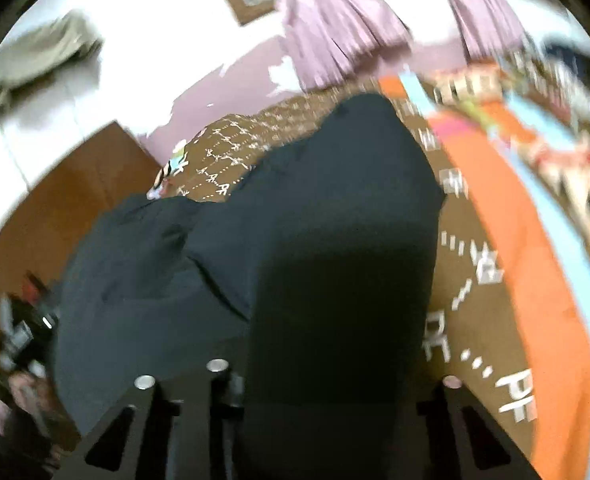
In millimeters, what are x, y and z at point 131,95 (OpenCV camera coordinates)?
(-900, -816, 945)

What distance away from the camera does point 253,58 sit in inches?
32.43

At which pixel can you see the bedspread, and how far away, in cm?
[480, 298], 11.9 cm

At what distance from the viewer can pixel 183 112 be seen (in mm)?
1037

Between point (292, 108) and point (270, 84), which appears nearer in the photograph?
point (292, 108)

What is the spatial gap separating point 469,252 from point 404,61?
0.974 m

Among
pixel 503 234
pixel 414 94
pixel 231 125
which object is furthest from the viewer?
pixel 231 125

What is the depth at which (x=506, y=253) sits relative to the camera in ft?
0.435

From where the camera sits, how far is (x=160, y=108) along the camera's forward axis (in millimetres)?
1013

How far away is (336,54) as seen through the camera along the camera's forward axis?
68.1 cm

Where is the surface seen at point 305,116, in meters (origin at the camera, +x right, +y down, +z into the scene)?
(0.032, -0.388, 0.694)

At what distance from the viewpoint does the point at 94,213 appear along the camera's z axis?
83.3cm

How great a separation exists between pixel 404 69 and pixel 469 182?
880 mm

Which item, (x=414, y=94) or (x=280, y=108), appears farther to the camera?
(x=280, y=108)

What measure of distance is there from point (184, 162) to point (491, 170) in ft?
2.887

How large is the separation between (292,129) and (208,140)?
0.306 meters

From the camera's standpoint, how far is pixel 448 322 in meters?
0.118

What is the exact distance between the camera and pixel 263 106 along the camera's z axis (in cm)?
99.0

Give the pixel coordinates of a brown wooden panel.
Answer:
(63,203)
